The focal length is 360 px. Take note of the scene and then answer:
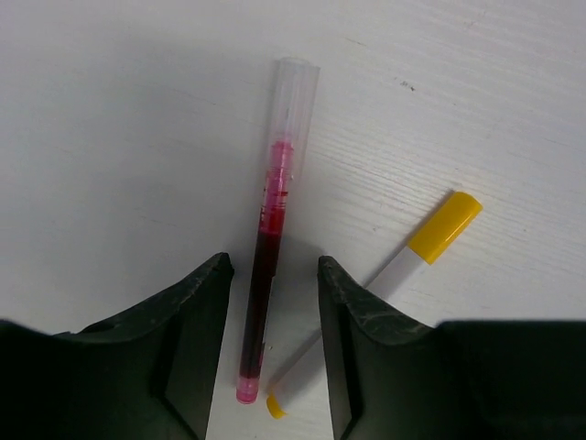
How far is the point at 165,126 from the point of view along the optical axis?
137 millimetres

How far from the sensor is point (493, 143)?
0.14 meters

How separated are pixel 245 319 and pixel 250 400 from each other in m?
0.04

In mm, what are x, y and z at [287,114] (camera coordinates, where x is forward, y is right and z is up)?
(136, 0, 41)

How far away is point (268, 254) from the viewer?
0.14 meters

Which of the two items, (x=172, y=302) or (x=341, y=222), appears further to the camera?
(x=341, y=222)

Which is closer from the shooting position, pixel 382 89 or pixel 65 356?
pixel 65 356

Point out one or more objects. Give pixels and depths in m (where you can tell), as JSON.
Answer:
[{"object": "yellow cap", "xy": [444, 226], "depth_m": 0.141}, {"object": "clear cap", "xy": [295, 96]}, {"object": "red pen", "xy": [266, 266], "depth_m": 0.144}]

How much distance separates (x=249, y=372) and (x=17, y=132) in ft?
0.44

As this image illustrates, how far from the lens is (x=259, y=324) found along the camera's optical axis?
0.487 ft

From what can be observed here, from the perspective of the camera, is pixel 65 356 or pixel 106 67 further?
pixel 106 67

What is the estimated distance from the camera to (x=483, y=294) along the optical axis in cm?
15.0

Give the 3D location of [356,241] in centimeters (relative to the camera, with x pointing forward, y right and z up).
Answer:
(14.5, 2.8, -0.7)

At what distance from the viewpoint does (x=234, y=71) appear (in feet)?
0.44

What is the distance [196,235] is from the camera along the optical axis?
5.70 inches

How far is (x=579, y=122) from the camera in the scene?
13.6 centimetres

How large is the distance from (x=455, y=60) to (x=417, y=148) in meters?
0.04

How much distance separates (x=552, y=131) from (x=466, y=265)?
0.06 m
